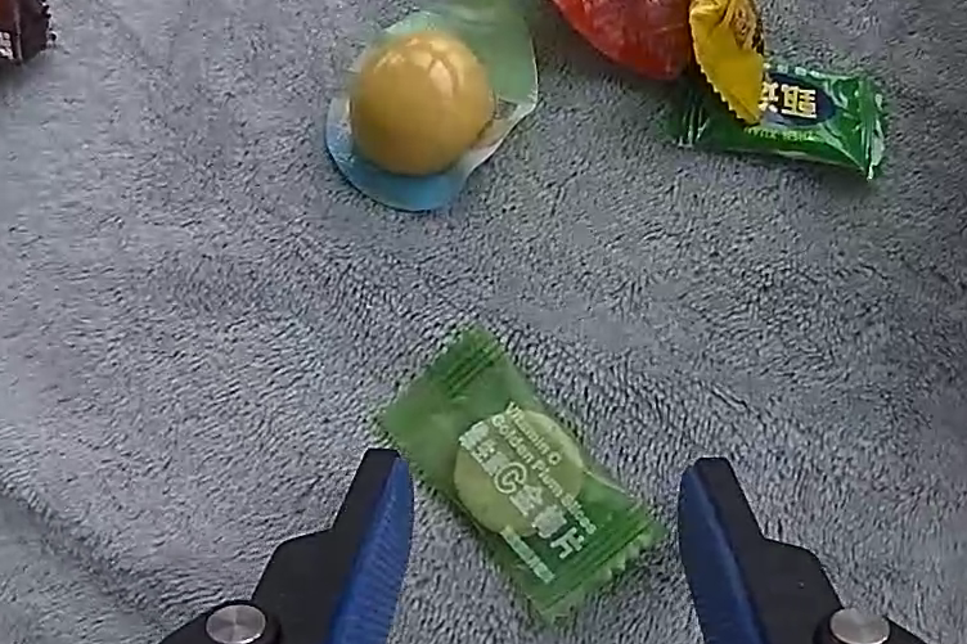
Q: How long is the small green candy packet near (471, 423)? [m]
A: around 0.048 meters
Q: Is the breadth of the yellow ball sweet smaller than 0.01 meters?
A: no
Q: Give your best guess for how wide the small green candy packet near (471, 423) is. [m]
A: around 0.023 meters
